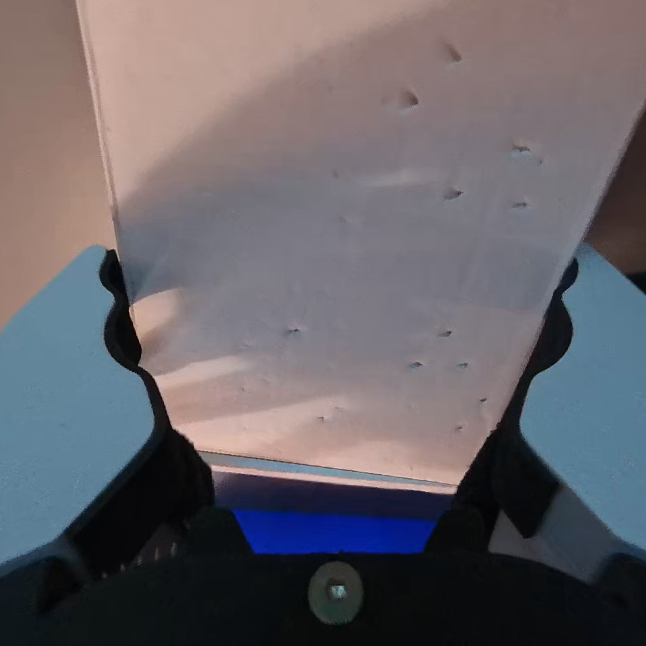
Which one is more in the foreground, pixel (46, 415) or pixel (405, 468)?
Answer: pixel (46, 415)
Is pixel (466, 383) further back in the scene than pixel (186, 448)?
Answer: yes
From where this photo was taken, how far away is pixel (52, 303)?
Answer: approx. 3.9 inches
